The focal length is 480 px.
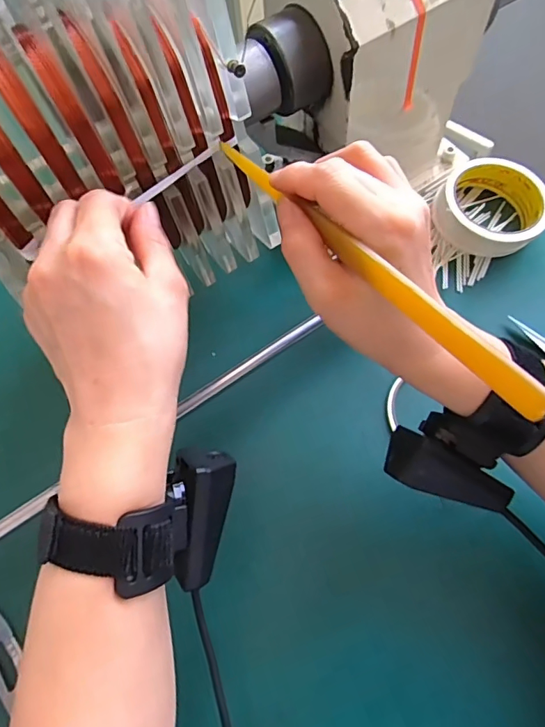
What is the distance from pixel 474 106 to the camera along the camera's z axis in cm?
132.2

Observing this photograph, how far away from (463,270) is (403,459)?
0.233 metres

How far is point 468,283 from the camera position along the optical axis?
0.425 m

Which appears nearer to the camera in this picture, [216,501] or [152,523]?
[152,523]

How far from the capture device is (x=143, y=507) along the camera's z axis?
0.736 ft

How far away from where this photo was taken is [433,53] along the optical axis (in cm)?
32.5

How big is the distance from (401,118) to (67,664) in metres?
0.396

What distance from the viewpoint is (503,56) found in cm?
119.9

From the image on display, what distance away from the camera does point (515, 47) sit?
1.164 meters

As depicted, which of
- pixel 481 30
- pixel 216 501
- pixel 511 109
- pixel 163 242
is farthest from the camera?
pixel 511 109

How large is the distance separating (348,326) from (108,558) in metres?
0.148

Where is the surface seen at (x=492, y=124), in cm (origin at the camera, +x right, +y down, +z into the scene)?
(63.2, -68.8, 131.8)

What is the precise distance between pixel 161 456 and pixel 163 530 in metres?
0.033

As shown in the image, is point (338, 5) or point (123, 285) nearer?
point (123, 285)

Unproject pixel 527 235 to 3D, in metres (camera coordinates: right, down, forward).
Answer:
(0.220, -0.112, 0.405)

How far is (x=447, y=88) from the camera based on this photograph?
14.55 inches

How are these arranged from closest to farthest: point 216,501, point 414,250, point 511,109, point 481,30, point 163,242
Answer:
point 414,250 → point 163,242 → point 216,501 → point 481,30 → point 511,109

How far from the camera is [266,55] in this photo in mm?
295

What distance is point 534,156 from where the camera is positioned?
123.7cm

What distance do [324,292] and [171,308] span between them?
0.074 metres

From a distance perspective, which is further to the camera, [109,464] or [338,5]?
[338,5]

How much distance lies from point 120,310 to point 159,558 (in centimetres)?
11.4

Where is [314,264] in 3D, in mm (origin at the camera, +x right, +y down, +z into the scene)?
(20, -47, 220)
